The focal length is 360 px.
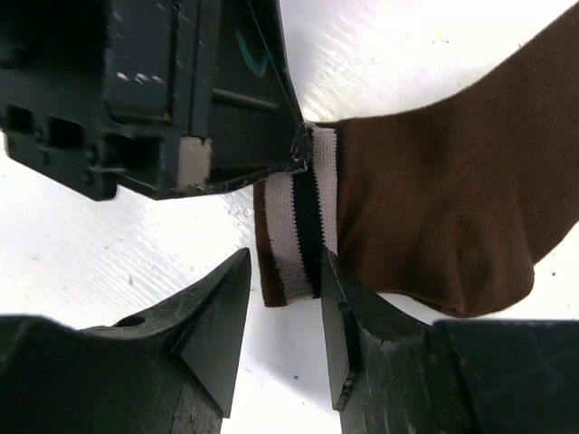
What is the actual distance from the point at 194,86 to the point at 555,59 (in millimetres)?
165

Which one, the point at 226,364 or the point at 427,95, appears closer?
the point at 226,364

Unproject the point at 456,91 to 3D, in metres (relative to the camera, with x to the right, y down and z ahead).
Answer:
(0.073, -0.056, 0.161)

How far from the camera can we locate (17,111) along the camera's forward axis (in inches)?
3.09

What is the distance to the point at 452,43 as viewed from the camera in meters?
0.160

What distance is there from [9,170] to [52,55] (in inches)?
6.05

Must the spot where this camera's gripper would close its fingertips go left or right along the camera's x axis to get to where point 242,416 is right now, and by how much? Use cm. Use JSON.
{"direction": "left", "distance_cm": 2.2}

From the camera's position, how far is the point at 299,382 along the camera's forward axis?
0.173 metres

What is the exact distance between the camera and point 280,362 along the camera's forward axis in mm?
173

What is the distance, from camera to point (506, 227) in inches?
6.10

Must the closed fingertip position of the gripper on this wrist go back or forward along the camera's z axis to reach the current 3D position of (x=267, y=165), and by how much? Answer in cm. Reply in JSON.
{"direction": "back", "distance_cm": 2.7}

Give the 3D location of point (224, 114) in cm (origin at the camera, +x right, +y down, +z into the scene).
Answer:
(-2.0, -2.8, 9.9)

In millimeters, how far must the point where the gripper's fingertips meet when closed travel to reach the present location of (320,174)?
40

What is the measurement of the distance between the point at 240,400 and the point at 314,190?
111 mm

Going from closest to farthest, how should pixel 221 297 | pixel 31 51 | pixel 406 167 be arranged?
pixel 31 51 < pixel 221 297 < pixel 406 167

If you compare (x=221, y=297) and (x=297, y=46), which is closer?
(x=221, y=297)

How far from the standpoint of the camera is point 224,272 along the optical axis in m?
0.114

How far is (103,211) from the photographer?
0.174m

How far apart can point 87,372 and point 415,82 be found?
0.164 meters

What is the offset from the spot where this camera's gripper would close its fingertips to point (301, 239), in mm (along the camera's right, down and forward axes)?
(7, -8, 5)

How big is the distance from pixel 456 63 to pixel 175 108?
145 mm

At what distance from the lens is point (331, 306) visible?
0.103 metres

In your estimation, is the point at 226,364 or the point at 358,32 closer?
the point at 226,364

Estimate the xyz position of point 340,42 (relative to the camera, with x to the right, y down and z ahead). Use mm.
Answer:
(20, -80, 163)

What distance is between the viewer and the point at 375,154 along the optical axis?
0.522 ft

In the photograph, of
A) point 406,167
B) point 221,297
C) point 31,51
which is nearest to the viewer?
point 31,51

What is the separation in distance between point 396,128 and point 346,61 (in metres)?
0.040
